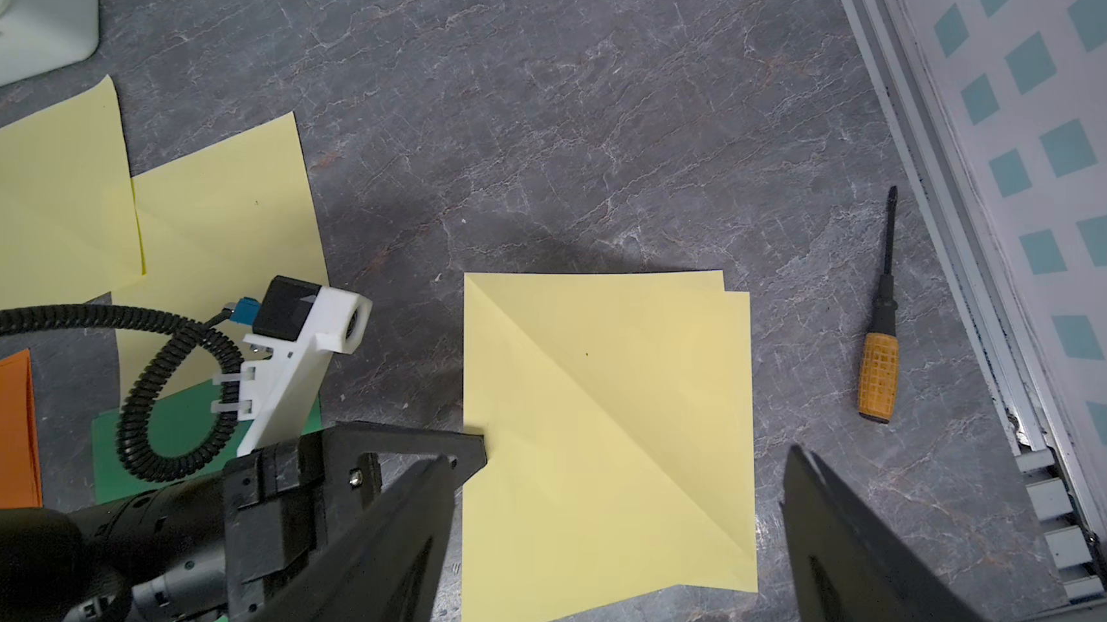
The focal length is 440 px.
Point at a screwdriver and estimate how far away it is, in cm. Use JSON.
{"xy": [880, 364], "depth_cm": 30.2}
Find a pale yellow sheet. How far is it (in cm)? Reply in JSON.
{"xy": [224, 205], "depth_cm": 38.2}
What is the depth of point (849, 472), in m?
0.31
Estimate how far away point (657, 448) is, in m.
0.24
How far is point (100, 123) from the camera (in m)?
0.41
